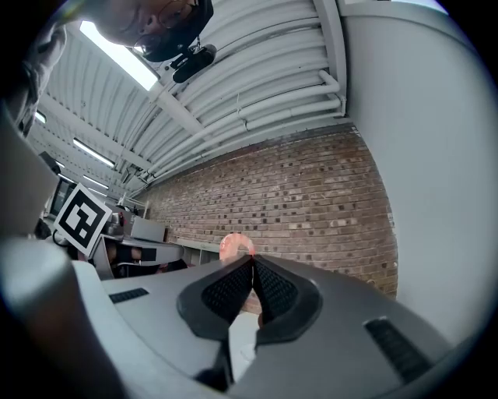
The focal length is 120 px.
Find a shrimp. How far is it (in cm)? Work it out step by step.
Position in the image: (229, 247)
Edge pixels: (220, 247), (252, 242)
Span in pixels = √((252 − 220)² + (247 − 242)²) = 32 px
Real span ≈ 3.5 cm
Depth = focal length × real span / span in pixels = 120 × 3.5 / 32 = 13.1 cm
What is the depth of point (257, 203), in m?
1.085
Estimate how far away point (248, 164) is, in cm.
130.1
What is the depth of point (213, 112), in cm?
129.6
